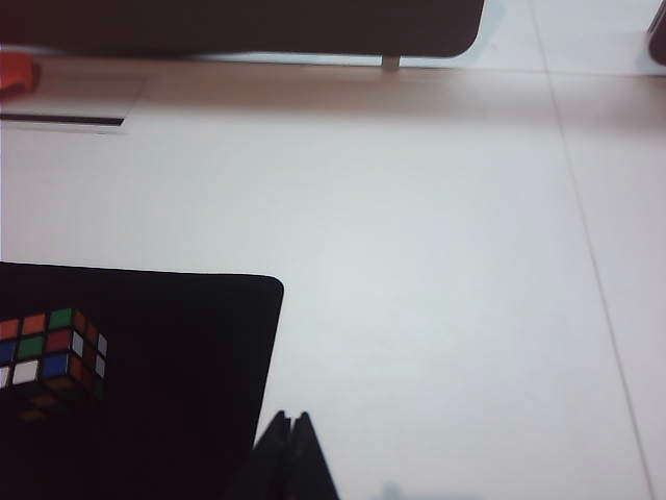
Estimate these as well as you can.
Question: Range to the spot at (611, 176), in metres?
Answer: 0.501 m

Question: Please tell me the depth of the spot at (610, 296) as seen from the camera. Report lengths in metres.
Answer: 0.413 m

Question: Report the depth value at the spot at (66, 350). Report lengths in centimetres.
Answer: 33.1 cm

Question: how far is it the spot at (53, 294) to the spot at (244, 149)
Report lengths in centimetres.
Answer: 24.5 cm

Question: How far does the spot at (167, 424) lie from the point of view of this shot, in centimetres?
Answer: 35.5 cm

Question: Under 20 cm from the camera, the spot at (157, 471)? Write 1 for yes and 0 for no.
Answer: 0

